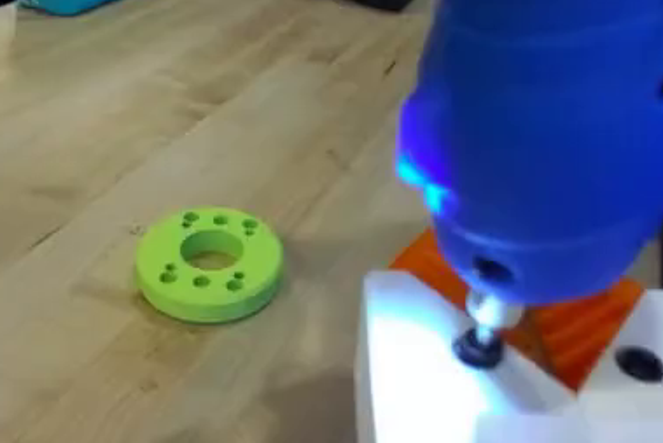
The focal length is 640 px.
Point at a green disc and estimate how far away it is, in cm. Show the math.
Position in the image: (209, 296)
Edge pixels: (137, 265), (280, 265)
Apparent size = 280 - 137 = 143 px
True size ≈ 8.3 cm
Distance from the camera = focal length * true size / apparent size = 640 * 8.3 / 143 = 37.1 cm
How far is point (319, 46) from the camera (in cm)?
71.5
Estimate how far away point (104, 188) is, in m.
0.46
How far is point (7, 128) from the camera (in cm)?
50.5
